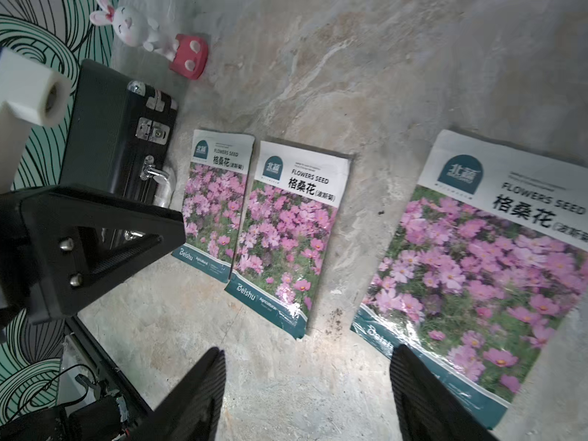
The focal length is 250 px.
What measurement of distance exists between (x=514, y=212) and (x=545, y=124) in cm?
5.7

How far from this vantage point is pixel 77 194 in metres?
0.16

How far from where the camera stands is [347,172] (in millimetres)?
228

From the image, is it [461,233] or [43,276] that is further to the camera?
[461,233]

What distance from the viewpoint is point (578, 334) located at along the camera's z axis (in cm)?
14.5

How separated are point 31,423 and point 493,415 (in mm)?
554

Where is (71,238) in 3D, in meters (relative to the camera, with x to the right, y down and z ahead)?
(-0.128, 0.010, 0.147)

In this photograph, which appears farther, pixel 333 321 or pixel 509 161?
pixel 333 321

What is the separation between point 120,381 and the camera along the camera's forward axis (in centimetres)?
44.1

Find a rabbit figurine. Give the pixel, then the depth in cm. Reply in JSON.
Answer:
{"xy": [133, 27], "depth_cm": 31.2}

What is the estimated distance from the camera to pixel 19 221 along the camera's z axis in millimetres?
133

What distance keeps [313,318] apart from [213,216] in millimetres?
171

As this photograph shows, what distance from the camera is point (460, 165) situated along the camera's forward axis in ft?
0.59

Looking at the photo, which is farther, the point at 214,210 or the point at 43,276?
the point at 214,210

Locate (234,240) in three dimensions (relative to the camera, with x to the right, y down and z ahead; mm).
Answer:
(-71, 23, 301)

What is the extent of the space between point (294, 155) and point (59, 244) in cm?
19.1

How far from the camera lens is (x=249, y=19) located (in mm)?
304

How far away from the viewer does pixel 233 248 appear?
301 mm
